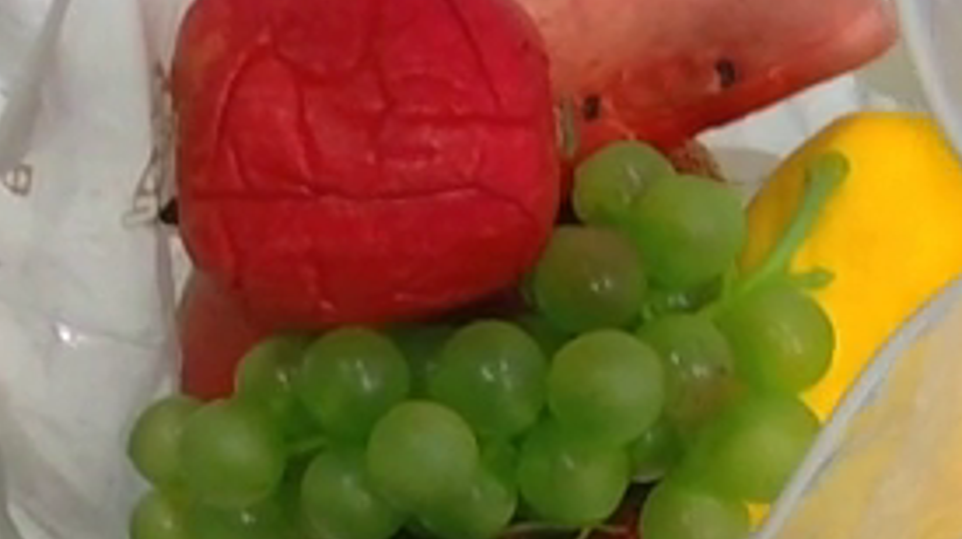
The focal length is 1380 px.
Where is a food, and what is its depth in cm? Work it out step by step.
Pixel: (362, 92)
Endpoints: (176, 144), (557, 122)
Size in the image = sqrt((557 - 176)**2 + (144 - 122)**2) = 382 px
True size ~ 6.1 cm
Depth = focal length * true size / size in the image = 1380 * 6.1 / 382 = 22.0 cm
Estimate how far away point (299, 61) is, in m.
0.209
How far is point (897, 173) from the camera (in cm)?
23.3
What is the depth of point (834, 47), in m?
0.240
